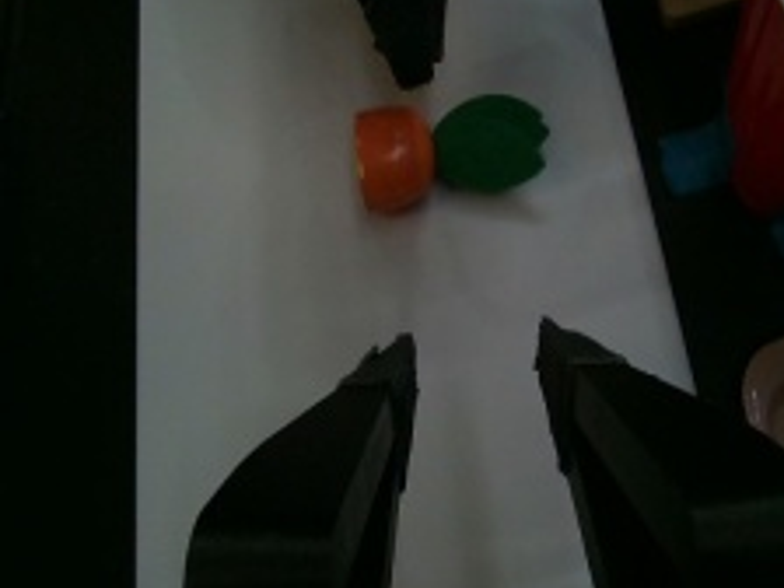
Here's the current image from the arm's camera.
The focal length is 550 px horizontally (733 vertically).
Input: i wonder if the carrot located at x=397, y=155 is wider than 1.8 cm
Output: yes
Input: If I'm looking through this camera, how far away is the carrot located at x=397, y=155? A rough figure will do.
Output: 0.26 m
